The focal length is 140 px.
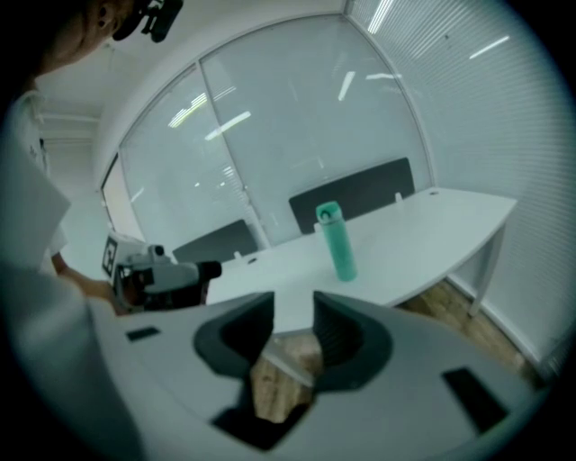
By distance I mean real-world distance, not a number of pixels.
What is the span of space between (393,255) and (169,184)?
144.3cm

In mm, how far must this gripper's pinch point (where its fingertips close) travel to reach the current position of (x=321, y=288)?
325

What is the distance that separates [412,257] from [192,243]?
1288mm

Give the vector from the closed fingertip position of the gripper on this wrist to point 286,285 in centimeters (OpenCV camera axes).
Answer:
(-0.5, 16.1, 35.6)

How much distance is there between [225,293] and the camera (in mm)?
551

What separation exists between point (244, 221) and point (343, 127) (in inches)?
33.03

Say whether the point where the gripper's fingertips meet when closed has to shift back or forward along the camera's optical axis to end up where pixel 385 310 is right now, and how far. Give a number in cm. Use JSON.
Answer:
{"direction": "back", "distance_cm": 3.9}

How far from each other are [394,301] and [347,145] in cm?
80.0

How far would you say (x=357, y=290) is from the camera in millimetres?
320

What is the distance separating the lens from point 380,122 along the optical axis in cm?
62.7

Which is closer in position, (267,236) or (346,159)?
(346,159)

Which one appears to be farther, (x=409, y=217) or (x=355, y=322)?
(x=409, y=217)

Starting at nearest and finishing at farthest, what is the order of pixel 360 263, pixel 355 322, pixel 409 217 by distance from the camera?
pixel 355 322
pixel 360 263
pixel 409 217

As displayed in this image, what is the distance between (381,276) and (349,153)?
698 mm

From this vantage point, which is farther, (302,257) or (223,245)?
(223,245)

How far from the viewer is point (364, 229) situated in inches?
24.07

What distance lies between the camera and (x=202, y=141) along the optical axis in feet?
2.44

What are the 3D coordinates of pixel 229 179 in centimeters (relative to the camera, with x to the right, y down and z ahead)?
(-38.4, -30.1, 80.2)

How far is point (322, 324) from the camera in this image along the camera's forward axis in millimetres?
94

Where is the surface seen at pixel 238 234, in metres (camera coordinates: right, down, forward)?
(-0.338, 0.054, 0.866)

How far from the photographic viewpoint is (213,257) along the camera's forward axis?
3.074ft

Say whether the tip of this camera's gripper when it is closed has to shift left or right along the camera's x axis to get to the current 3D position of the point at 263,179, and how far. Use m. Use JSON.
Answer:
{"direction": "left", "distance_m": 0.156}

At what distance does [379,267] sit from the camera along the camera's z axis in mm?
354

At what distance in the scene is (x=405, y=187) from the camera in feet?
2.27

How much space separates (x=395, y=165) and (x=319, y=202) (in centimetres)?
53.5

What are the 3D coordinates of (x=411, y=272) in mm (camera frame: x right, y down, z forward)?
(324, 122, 278)

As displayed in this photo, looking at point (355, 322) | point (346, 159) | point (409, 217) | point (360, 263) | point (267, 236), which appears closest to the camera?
point (355, 322)
